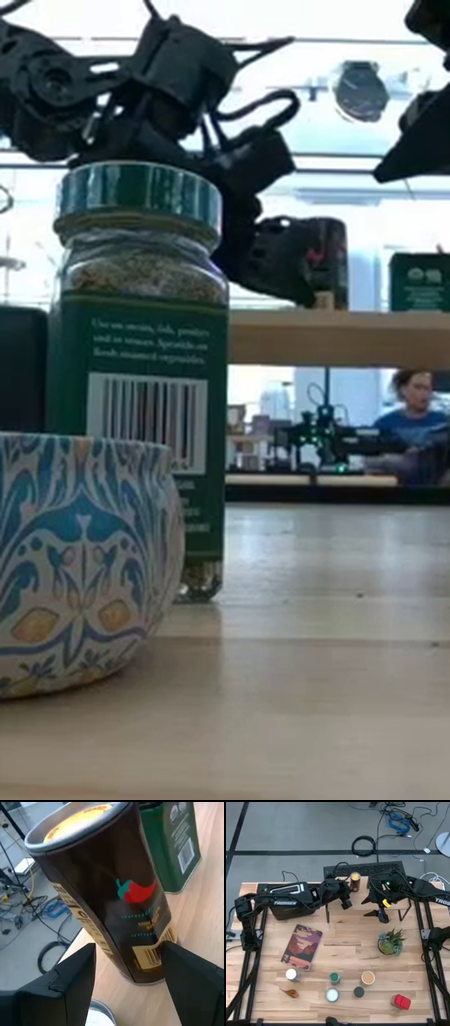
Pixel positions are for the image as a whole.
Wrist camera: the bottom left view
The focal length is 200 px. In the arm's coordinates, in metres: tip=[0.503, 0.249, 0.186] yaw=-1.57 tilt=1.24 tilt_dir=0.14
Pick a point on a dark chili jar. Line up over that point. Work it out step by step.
Dark chili jar: at (117, 895)
Going straight down, the gripper lands at: (131, 951)
Error right in the image: about 0.007 m, after correcting for the viewing angle (in raw pixels, the point is left of the landing spot)
Error up in the image: about -0.002 m
Image right, in the arm's axes = (cos(yaw), sin(yaw)) = (cos(-1.57), sin(-1.57)) = (0.001, -1.000)
Image up, in the arm's axes = (-sin(yaw), cos(yaw)) = (1.000, 0.001)
Move = error right * image right + error up * image up = 0.007 * (0.001, -1.000) + (-0.002) * (1.000, 0.001) = (-0.002, -0.007) m
Target = tip + move = (0.503, 0.249) + (-0.002, -0.007) = (0.501, 0.242) m
Length of the move = sqrt((-0.002)^2 + (-0.007)^2) = 0.007 m
Lined up before moving (within 0.02 m)? 0.007 < 0.02, so yes
